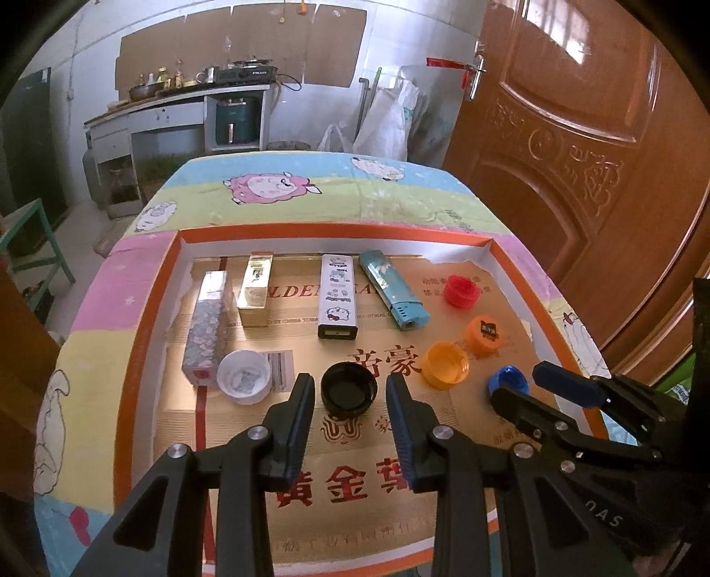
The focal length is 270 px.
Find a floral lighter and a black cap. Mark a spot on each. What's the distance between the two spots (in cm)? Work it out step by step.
Floral lighter: pixel (207, 329), depth ≈ 14.2 cm
Black cap: pixel (349, 393), depth ≈ 14.5 cm
Difference in the image plane ≈ 9.0 cm
Depth difference = 14.5 - 14.2 = 0.3 cm
Total distance = √(difference in the image plane² + depth difference²) = √(9.0² + 0.3²) = 9.0 cm
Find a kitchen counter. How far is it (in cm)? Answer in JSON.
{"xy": [178, 107], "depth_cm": 89.8}
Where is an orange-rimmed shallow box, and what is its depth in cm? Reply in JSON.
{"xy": [337, 233], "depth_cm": 22.1}
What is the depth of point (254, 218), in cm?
26.6
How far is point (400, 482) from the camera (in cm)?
12.4
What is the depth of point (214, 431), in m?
0.122
